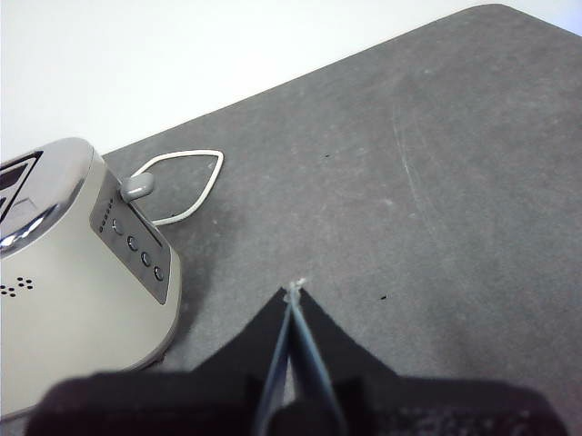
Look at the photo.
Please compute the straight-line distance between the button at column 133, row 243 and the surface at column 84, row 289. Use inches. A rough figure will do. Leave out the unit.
2
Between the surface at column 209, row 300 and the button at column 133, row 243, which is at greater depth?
surface at column 209, row 300
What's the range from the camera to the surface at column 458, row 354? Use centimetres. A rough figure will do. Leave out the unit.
30
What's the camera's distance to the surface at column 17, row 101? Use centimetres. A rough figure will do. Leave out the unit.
71
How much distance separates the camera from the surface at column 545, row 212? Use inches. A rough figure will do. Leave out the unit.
14
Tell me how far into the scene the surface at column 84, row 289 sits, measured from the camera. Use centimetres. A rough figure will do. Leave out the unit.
31
